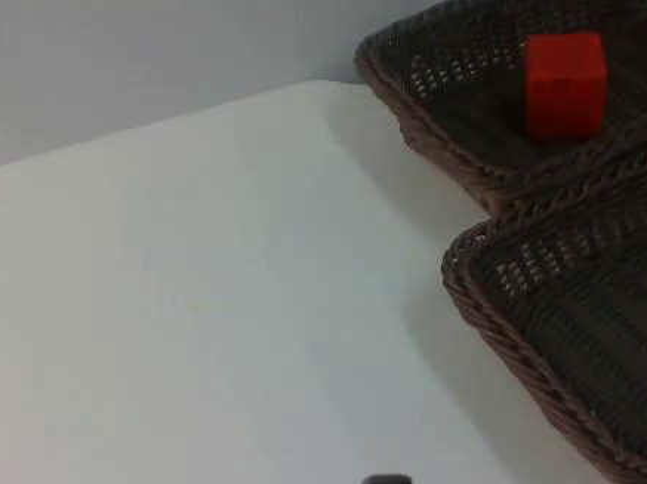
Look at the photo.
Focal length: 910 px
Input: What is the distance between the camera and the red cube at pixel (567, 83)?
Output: It's 58.6 cm away.
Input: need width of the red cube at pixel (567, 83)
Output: I'd put it at 5.1 cm.
